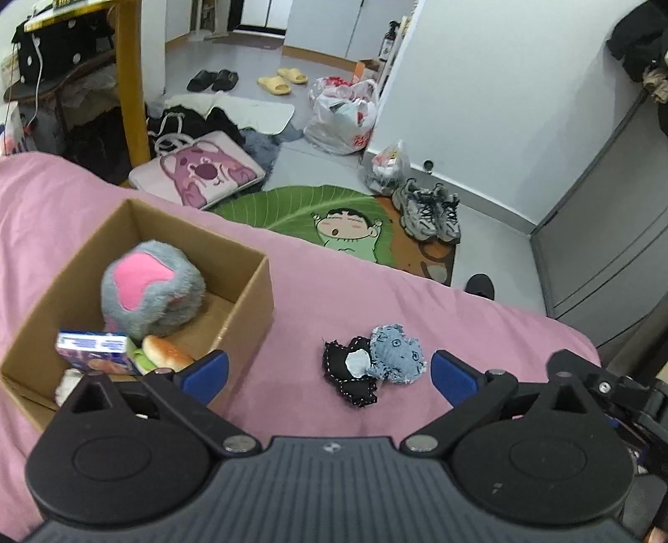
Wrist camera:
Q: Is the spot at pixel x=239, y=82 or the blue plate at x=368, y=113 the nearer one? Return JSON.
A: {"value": null}
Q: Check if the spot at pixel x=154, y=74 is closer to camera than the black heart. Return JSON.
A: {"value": false}
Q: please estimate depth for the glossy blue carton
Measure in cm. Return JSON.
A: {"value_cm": 18.6}
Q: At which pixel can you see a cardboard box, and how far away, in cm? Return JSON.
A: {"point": [246, 293], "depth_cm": 20.2}
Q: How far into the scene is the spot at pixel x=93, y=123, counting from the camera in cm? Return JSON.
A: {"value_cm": 84.4}
